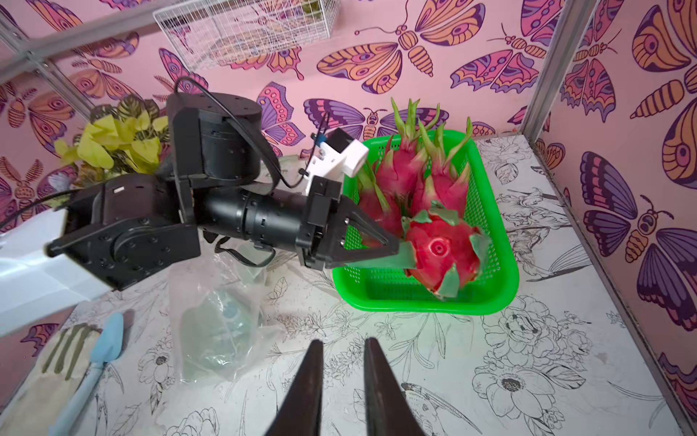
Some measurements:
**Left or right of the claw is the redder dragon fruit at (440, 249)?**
Right

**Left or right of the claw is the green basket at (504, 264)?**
Right

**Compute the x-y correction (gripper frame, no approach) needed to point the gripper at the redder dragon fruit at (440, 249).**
Right by 10.6 cm / down by 6.4 cm

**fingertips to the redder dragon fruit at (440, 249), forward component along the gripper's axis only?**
16.1 cm

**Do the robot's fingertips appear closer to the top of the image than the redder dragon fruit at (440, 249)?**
No

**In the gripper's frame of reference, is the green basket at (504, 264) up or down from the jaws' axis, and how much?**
Down by 12.9 cm

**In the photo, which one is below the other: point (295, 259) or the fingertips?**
The fingertips

